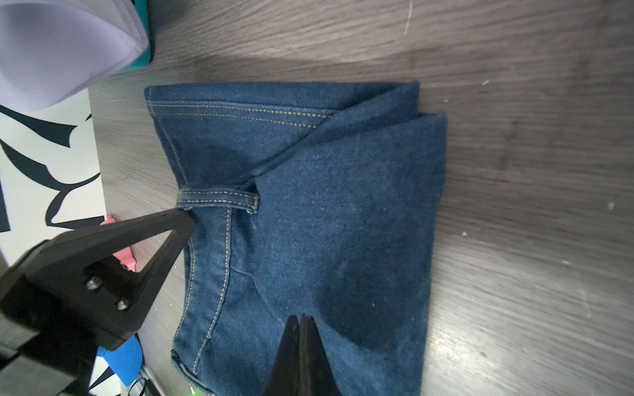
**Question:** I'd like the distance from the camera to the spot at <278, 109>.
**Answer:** About 5.2 in.

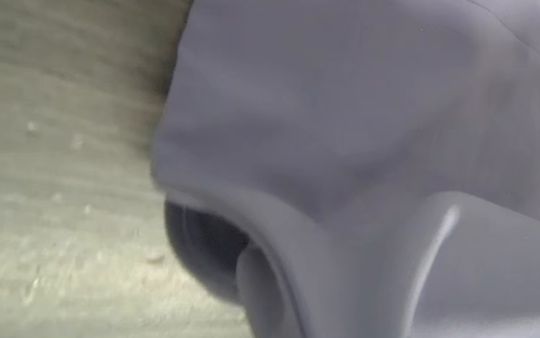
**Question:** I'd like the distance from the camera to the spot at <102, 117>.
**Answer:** About 6.3 in.

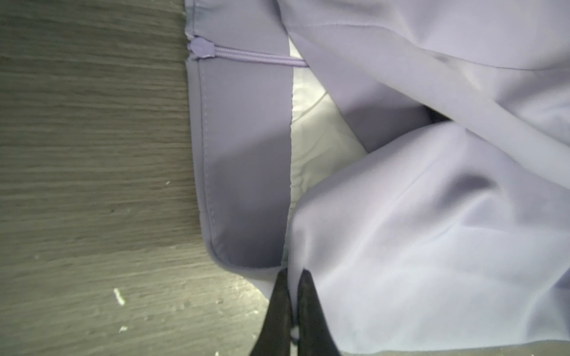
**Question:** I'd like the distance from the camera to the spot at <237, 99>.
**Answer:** About 4.3 in.

